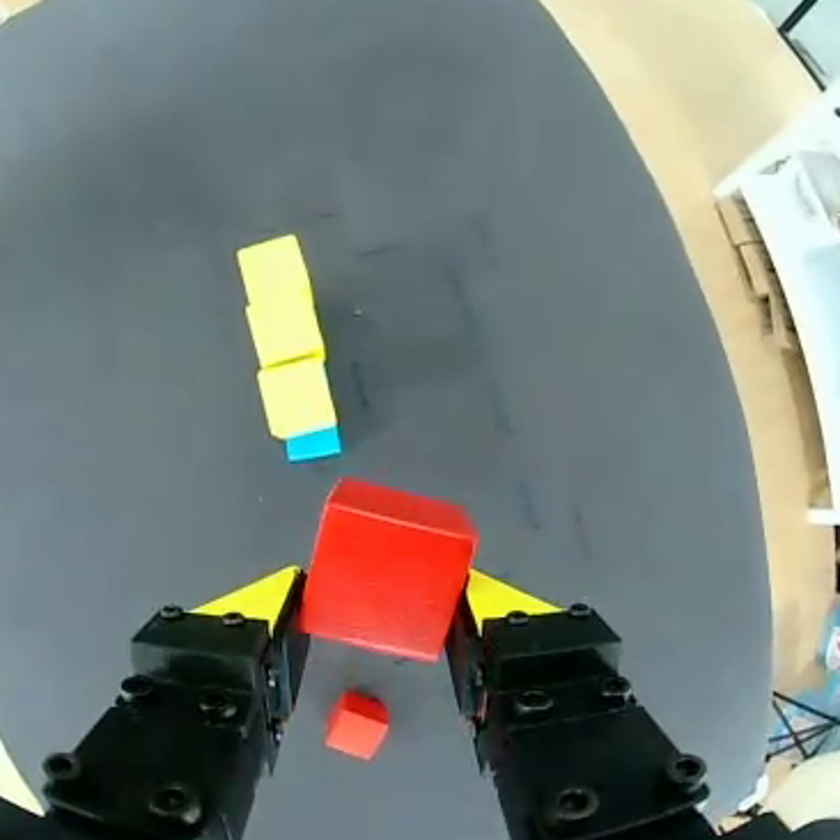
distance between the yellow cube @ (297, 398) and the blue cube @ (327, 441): 6.1 cm.
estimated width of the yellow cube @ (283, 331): 3.0 cm.
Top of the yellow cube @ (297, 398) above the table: 9.0 cm.
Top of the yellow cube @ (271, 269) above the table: 8.8 cm.
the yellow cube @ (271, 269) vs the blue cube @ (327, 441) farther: The blue cube.
